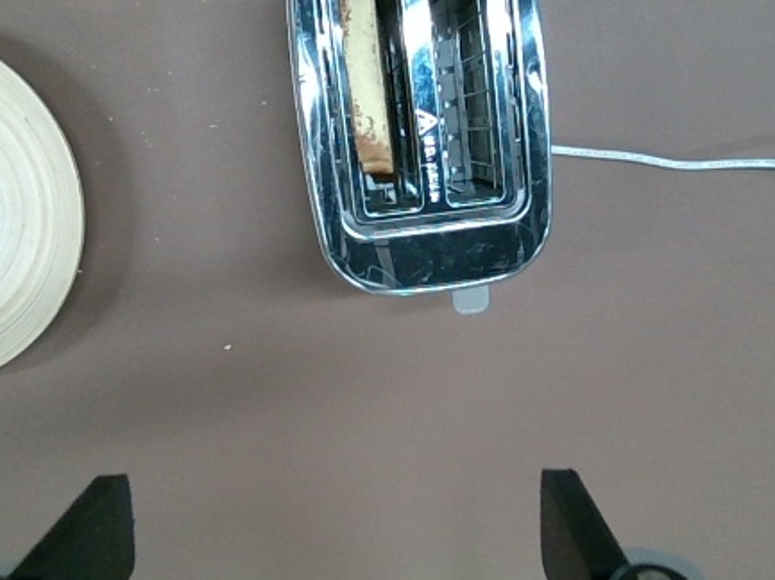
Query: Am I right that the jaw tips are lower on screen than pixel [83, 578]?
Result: No.
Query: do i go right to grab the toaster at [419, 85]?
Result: Yes.
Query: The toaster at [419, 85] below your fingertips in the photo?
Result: No.
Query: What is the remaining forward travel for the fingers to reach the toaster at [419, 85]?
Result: 27.4 centimetres.
